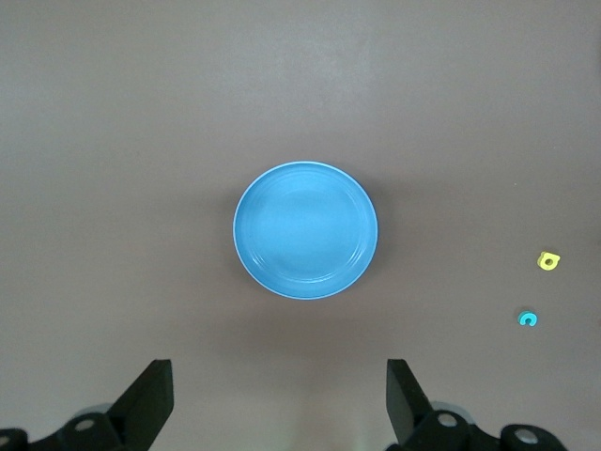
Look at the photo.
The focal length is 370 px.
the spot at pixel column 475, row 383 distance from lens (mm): 585
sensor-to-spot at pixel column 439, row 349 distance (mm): 569
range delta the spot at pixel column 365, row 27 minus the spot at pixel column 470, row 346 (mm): -119
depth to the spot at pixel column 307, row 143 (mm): 489
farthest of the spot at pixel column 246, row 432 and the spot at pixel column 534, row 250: spot at pixel column 246, row 432
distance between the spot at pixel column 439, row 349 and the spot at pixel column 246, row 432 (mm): 358
